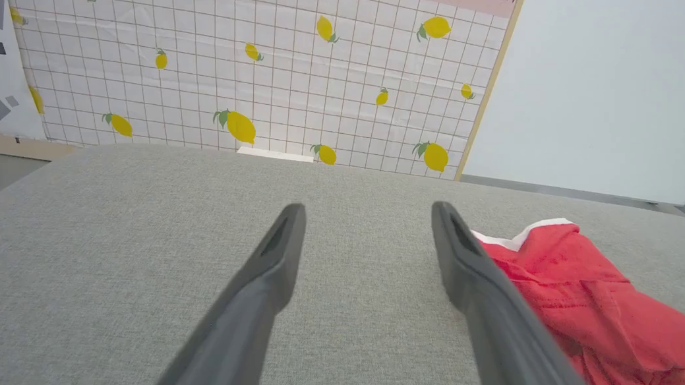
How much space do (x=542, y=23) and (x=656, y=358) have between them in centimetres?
103.5

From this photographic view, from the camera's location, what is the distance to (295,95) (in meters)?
0.879

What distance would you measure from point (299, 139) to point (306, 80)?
0.170m

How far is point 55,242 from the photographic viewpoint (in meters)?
0.261

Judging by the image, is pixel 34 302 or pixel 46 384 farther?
pixel 34 302

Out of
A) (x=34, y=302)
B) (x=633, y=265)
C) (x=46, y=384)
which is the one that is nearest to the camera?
(x=46, y=384)

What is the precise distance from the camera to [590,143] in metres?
1.117

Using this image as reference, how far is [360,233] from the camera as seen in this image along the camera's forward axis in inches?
12.40

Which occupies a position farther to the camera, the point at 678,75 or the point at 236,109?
the point at 678,75

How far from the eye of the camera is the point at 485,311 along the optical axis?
0.067 metres

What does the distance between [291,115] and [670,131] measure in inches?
54.16

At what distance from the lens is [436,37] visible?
804 millimetres

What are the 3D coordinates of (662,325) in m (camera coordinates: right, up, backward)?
(0.224, -0.093, -0.205)

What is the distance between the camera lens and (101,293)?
0.224m

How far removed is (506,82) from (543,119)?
0.207 meters

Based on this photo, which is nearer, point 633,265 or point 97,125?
point 633,265

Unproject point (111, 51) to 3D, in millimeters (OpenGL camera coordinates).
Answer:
(-592, 363, -817)

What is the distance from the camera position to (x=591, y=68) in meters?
0.985

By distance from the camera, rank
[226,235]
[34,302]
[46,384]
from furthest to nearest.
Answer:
[226,235]
[34,302]
[46,384]

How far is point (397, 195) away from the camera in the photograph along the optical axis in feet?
1.319

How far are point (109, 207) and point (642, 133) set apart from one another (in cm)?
156.1

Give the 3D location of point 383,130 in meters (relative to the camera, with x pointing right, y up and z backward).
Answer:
(0.120, 0.182, -0.929)
